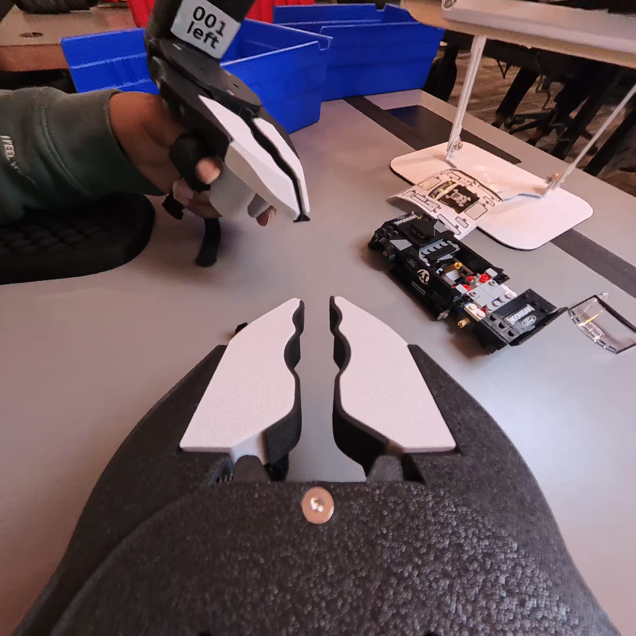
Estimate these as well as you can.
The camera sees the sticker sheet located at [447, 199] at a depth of 31.5 centimeters.
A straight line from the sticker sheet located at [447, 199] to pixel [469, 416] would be 31.7 centimeters long.
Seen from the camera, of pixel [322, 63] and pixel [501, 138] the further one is pixel [501, 138].
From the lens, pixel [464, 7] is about 23.4 centimeters away.
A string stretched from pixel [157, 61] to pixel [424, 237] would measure 22.9 centimeters.
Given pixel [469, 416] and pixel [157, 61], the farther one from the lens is pixel [157, 61].
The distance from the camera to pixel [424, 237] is 24.9 centimeters.
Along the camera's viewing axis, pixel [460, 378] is 20.1 centimeters out.
